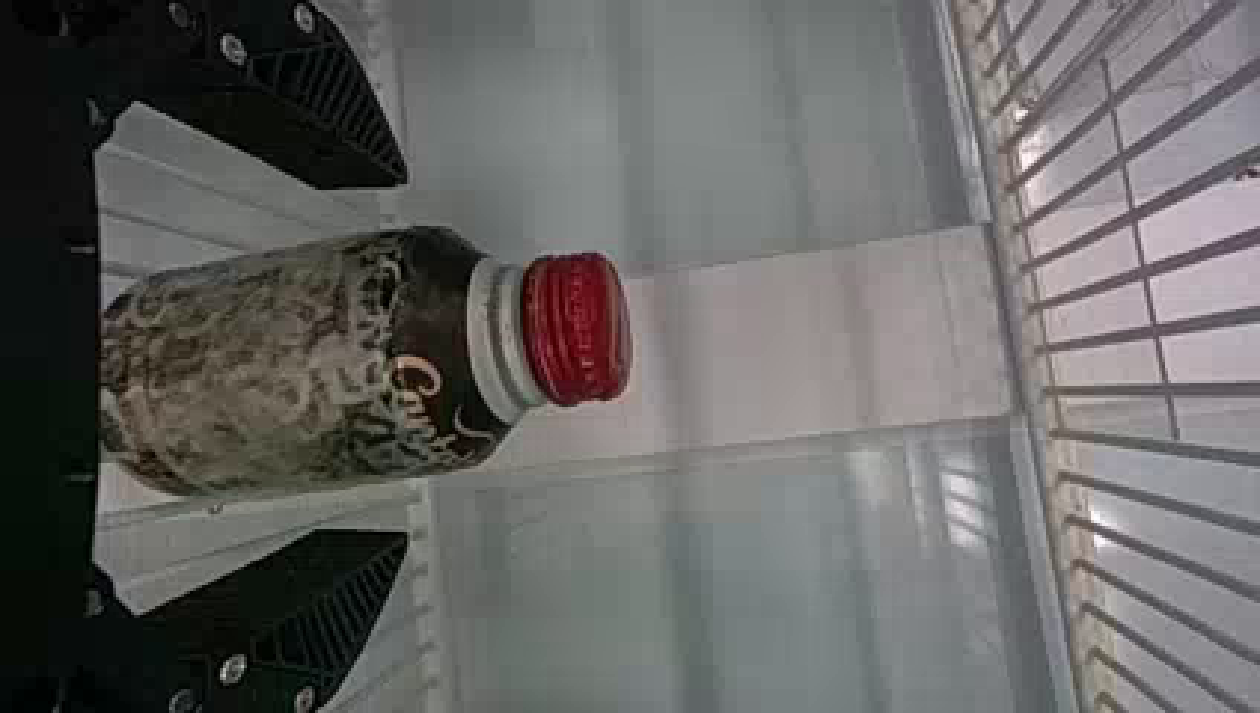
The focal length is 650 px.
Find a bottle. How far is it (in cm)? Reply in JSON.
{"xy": [340, 363], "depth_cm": 14.3}
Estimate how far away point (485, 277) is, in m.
0.155
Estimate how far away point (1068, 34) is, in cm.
22.6
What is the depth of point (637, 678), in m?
0.312
